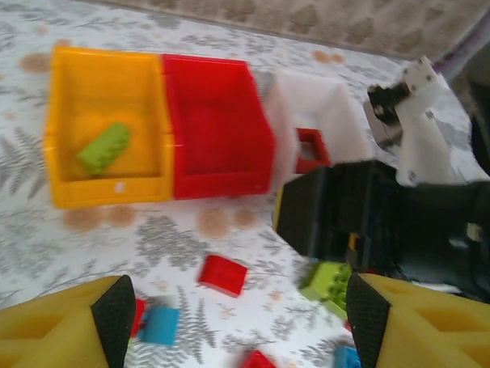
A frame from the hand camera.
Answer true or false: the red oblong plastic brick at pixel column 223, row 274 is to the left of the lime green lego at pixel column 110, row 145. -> false
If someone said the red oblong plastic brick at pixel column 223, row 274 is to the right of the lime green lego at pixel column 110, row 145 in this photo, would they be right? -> yes
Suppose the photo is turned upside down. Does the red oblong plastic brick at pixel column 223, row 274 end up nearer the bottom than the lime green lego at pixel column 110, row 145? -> no
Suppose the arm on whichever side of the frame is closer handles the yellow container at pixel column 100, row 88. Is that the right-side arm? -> no
